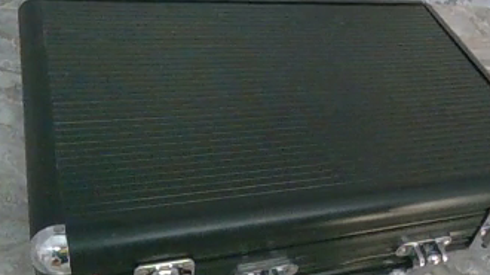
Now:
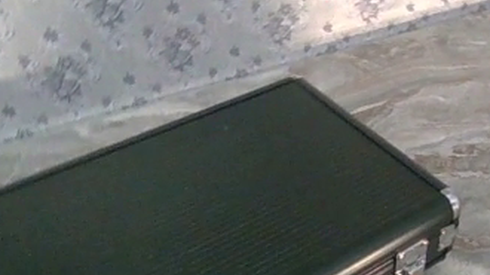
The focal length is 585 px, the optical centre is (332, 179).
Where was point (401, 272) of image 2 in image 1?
[486, 230]
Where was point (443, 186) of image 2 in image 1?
out of view
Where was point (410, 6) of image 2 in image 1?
out of view
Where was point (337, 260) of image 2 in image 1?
[433, 188]
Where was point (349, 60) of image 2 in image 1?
[469, 17]
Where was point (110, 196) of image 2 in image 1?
[207, 43]
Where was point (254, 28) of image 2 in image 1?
out of view
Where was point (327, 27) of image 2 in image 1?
out of view
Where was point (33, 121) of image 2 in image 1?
out of view
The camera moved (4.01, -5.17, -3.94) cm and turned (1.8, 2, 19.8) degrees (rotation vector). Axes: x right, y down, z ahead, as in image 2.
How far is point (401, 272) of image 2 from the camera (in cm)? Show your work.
Match in image 1: (486, 230)
Lens distortion: small
Corrected for the turn = (486, 230) rotated by (-1.8, -2, -19.8) degrees = (476, 196)
Parallax in y = 196 - 272 = -76 px
Pixels from centre = 196 - 179 = 17 px
Depth = (focal length * move down - pixels from centre * move ahead) / parallax = (585 * (-5.17) - 17 * (-3.94)) / (-76) = (-3024.45 - (-66.98)) / (-76) = -2957.47 / (-76) = 38.9 cm
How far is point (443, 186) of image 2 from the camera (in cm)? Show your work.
Match in image 1: out of view, so can't triangulate
Estimated depth ~ 39.8 cm
